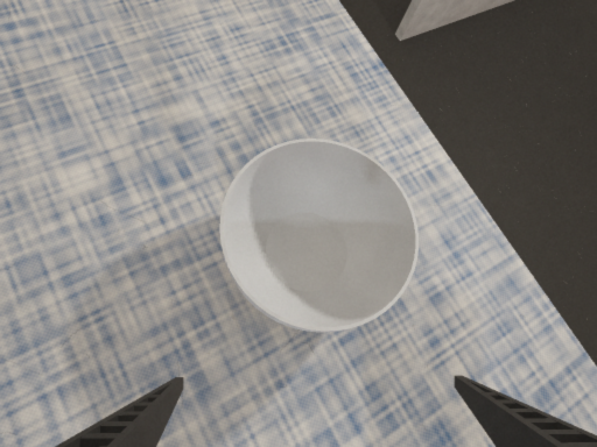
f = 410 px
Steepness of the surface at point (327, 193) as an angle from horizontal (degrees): 43
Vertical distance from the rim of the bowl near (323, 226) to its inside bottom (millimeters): 49
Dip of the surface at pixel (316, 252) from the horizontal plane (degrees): 0
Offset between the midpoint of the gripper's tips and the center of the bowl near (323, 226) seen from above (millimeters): 82
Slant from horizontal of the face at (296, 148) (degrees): 86
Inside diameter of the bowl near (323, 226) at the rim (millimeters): 111
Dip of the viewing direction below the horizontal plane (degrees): 68
